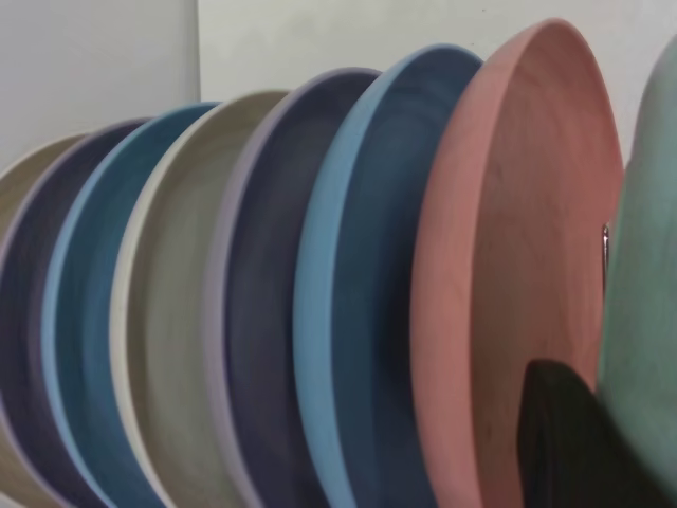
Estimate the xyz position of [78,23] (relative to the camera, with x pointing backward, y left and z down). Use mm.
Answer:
(-345, 141, -126)

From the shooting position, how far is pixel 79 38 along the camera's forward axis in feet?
1.14

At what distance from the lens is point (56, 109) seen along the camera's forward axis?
1.089ft

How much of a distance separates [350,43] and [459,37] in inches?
2.67

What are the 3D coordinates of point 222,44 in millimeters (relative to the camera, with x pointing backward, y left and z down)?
(-434, 82, -144)

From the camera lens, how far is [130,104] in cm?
37.7

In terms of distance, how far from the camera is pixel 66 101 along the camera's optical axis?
1.107 ft

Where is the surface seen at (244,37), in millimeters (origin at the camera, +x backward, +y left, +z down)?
(-426, 66, -147)

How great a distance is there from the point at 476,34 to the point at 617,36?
7.2cm

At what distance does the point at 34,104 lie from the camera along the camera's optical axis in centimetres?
32.1

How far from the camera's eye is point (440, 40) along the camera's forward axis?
0.36 meters

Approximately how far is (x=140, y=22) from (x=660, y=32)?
0.925 feet

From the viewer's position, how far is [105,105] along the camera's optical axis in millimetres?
360

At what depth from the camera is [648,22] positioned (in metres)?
0.31

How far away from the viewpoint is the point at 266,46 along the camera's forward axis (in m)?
0.42
